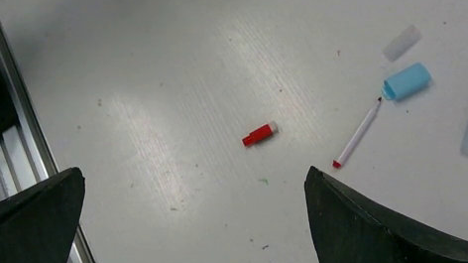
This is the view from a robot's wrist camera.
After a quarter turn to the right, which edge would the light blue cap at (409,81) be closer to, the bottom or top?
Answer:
bottom
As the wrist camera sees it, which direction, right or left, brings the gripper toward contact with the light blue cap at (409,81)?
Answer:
right
